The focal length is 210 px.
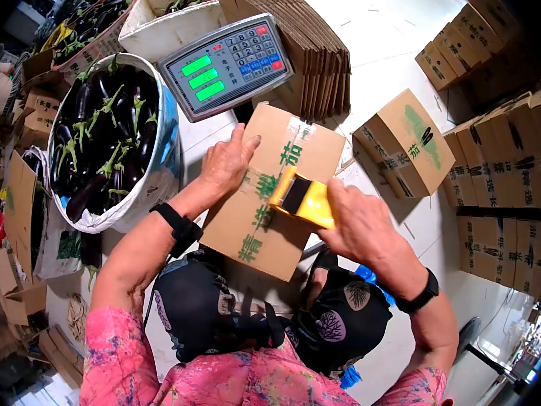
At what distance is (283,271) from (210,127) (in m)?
0.543

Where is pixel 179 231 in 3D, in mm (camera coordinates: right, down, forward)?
(-131, 40, 278)

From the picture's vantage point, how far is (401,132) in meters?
0.481

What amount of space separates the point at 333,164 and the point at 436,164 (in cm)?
41.5

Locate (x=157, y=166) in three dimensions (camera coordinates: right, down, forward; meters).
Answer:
(-0.269, -0.090, 0.439)

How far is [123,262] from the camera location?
0.206m

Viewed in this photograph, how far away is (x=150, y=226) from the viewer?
24.5 cm

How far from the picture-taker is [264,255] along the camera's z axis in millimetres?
356

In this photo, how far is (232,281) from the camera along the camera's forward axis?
0.664m

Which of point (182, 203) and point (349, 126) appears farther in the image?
point (349, 126)

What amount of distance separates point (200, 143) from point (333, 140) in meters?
0.483

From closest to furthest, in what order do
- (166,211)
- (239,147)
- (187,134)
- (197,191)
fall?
(166,211), (197,191), (239,147), (187,134)

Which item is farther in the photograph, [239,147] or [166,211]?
[239,147]

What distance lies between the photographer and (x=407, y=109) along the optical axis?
18.98 inches

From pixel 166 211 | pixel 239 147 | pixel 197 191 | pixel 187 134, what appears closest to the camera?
pixel 166 211

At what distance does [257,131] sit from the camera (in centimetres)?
36.7

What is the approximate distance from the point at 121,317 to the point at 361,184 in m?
0.723

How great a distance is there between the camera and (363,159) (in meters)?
0.671

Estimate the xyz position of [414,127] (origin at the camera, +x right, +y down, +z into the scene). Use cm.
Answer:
(43.4, -22.7, 48.3)

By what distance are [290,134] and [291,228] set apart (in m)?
0.171

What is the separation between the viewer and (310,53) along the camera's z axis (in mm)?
300

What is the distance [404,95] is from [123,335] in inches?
32.38

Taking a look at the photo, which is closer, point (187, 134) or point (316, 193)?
point (316, 193)
